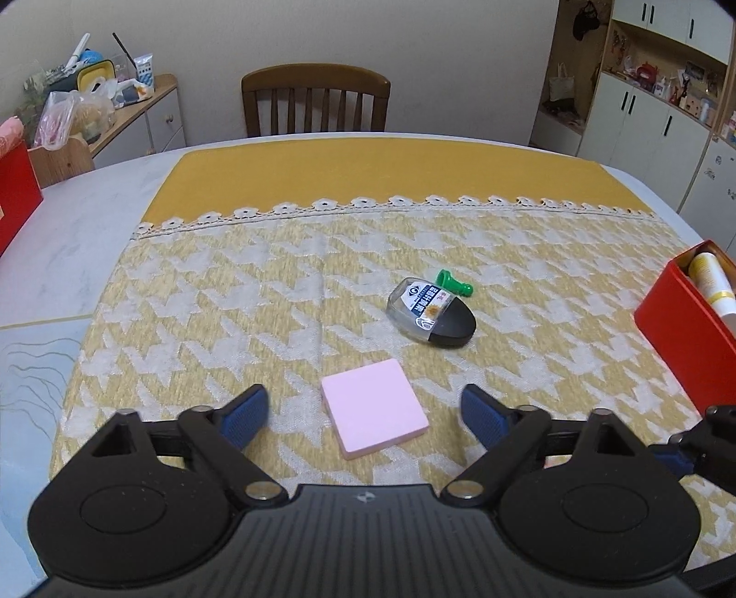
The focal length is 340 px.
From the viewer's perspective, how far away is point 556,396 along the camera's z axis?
176 mm

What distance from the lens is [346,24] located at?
0.763 metres

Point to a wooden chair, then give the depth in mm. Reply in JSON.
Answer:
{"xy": [317, 77], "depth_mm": 811}

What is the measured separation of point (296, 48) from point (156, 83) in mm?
431

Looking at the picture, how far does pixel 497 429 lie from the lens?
4.08 inches

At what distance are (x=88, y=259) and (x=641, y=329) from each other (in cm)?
48.7

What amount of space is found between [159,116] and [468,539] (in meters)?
0.963

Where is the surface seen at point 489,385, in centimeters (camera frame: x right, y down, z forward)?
(7.0, 4.5, 18.2)

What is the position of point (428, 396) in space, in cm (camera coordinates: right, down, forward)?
(3.3, 4.7, 17.6)

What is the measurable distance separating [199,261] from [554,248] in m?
0.302

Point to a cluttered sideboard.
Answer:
[114,106]

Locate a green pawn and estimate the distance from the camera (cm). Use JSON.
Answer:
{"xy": [455, 284], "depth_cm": 22.2}

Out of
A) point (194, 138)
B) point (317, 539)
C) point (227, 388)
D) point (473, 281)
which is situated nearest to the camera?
point (317, 539)

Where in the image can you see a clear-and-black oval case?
(432,318)

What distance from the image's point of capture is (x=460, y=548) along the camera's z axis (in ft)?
0.145

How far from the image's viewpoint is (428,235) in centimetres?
27.2

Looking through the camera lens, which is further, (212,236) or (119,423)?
(212,236)

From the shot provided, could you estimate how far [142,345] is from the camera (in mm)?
183

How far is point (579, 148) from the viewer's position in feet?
6.775

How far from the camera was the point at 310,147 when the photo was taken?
1.260 feet

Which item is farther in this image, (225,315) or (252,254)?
(252,254)

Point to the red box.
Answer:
(681, 327)
